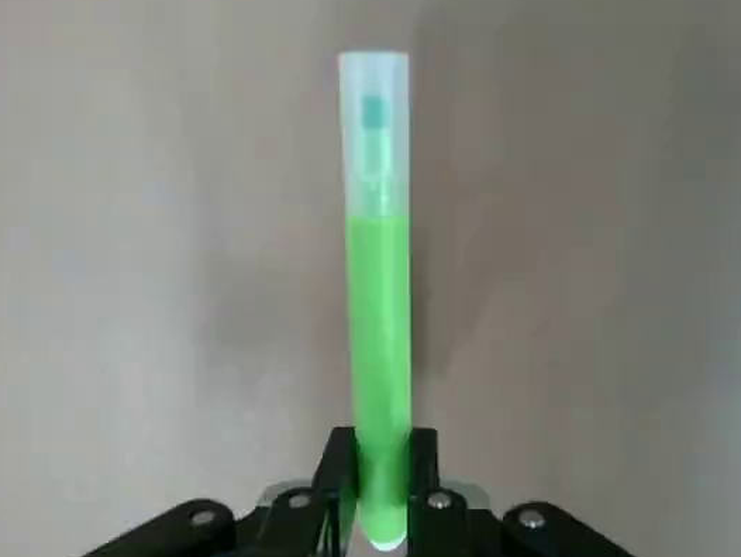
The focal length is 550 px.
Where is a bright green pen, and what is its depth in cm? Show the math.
Position in the image: (376, 301)
Edge pixels: (374, 51), (378, 547)
Span in the image = √((378 − 374)² + (547 − 51)²) = 496 px
Physical span ≈ 12.3 cm
Depth = focal length × physical span / span in the image = 550 × 12.3 / 496 = 13.6 cm
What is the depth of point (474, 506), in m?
0.198
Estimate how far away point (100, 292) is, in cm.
19.9
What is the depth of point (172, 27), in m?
0.182
